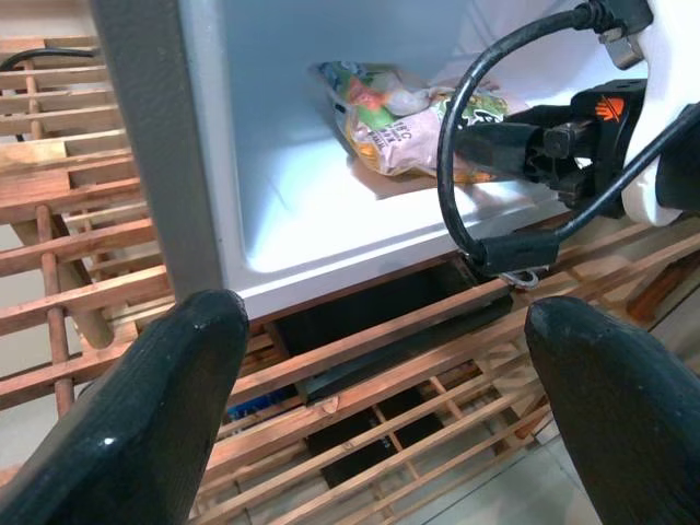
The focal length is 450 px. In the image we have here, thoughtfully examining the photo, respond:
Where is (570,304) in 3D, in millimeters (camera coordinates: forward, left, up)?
(91, -45, -8)

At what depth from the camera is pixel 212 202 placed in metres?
0.167

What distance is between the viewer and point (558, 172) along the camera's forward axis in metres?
0.208

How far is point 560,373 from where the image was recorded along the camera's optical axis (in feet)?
0.286

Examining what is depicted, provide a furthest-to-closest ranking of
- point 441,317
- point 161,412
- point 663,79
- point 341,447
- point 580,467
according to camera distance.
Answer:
point 341,447 > point 441,317 > point 663,79 > point 580,467 > point 161,412

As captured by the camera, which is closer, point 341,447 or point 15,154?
point 15,154

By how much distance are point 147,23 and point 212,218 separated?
0.073 meters

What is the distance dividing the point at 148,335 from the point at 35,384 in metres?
0.160

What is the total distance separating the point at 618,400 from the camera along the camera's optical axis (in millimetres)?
69

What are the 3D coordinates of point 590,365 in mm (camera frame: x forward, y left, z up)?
(77, -42, -18)

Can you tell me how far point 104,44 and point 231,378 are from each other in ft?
0.304

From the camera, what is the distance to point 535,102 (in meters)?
0.385

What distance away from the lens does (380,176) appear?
0.279 meters

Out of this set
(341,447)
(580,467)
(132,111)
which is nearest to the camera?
(580,467)

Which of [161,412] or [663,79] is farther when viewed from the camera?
[663,79]

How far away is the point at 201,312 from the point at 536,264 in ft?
0.468

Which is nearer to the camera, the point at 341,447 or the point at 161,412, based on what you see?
the point at 161,412

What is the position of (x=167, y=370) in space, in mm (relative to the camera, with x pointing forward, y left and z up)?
(66, 28, -16)

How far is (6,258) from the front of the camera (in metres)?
0.243

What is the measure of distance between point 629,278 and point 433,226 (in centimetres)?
15.8

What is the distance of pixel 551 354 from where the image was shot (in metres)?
0.090

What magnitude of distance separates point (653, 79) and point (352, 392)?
18.8 centimetres

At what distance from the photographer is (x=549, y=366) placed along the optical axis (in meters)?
0.091
